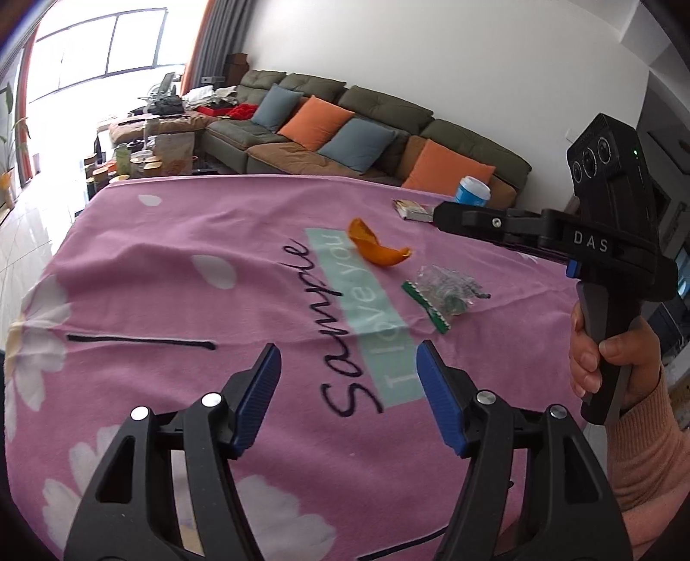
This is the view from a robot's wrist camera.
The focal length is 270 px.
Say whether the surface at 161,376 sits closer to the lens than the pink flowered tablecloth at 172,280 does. Yes
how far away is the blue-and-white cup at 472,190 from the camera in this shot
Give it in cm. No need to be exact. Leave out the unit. 39
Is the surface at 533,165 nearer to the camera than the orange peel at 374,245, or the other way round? orange peel at 374,245
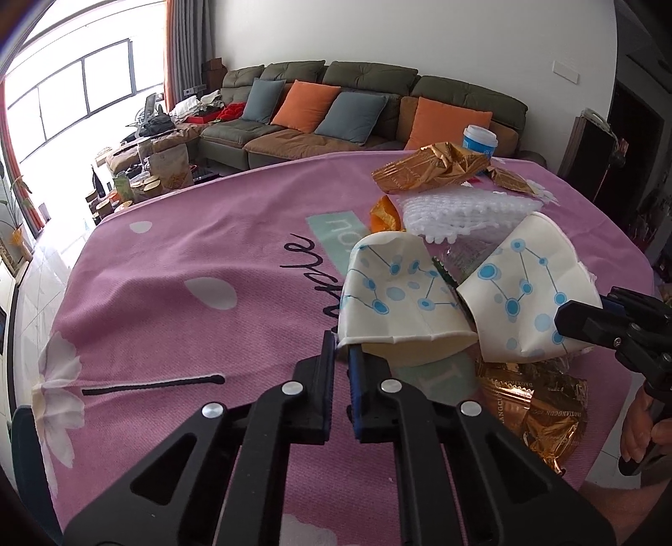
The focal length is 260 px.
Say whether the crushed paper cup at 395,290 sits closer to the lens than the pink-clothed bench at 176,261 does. Yes
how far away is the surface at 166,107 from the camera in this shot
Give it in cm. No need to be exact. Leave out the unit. 216
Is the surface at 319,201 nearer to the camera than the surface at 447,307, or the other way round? surface at 447,307
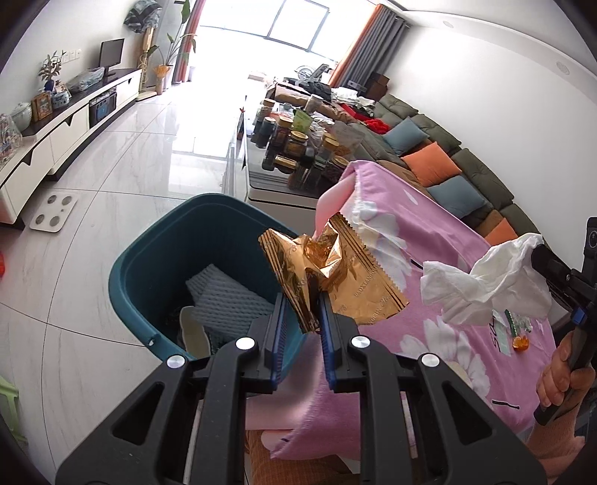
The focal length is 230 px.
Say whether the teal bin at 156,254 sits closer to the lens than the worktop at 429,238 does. Yes
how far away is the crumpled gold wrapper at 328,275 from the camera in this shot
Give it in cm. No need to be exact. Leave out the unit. 11
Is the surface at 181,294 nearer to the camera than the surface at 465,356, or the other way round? surface at 465,356
